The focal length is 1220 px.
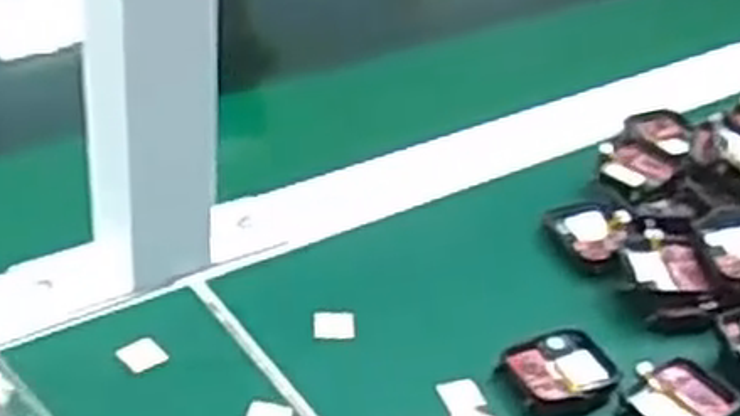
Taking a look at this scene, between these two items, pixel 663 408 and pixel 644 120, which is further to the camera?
pixel 644 120

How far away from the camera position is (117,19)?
0.455 meters

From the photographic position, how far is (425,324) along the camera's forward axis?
53.1 centimetres

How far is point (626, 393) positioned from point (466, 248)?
0.114 metres

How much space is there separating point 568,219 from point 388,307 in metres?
0.108

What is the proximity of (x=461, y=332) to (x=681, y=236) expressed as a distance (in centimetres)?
11.8

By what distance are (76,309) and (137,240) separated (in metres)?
0.038

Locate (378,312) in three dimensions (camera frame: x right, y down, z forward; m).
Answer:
(0.004, 0.045, 0.533)

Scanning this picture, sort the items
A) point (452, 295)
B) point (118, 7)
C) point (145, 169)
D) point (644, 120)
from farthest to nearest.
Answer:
point (644, 120) > point (452, 295) > point (145, 169) > point (118, 7)

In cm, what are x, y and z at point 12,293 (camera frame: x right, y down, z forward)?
(-14.9, 3.6, 51.0)

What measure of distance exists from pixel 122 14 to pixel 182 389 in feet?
0.488

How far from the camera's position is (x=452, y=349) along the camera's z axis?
1.693 ft

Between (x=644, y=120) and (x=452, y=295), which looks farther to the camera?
(x=644, y=120)

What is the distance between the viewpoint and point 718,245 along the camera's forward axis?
1.829ft

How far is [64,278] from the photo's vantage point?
52.2cm

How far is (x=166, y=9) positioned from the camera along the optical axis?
0.456 m

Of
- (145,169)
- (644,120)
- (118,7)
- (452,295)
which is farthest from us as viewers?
(644,120)

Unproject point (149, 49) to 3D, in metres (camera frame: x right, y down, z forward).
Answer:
(-0.084, -0.060, 0.464)

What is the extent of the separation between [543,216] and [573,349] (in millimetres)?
96

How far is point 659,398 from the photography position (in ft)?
1.620

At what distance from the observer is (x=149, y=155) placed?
0.494 m

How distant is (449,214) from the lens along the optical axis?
0.592 meters

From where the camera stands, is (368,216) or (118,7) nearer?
(118,7)
